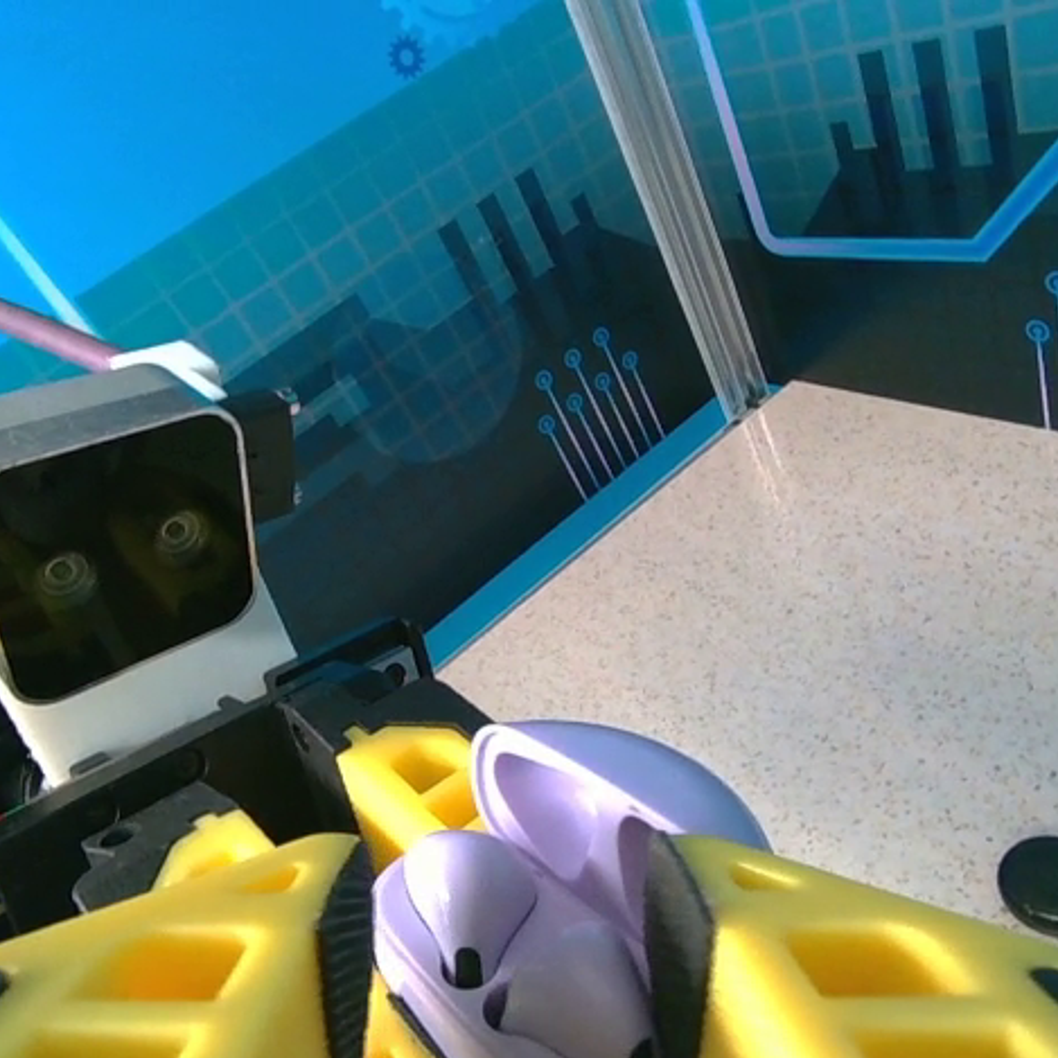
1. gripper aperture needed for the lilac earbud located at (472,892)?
About 13 mm
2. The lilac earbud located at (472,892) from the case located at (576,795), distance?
About 18 mm
